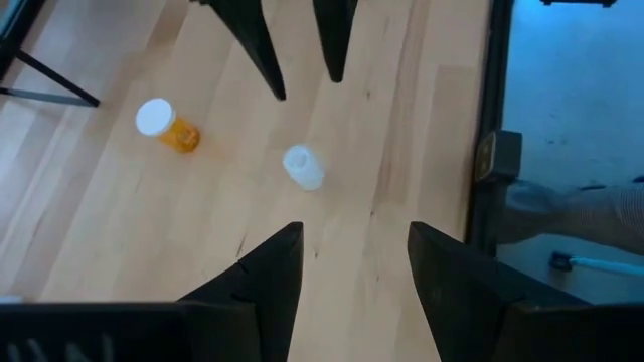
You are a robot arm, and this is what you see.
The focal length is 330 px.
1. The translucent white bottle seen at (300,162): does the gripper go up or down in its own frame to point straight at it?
Down
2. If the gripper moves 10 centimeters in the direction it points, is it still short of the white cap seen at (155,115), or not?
Yes
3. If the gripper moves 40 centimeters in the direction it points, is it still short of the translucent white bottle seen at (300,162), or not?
No
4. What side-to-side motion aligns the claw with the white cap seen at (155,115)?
204 millimeters left
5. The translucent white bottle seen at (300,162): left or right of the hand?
Left
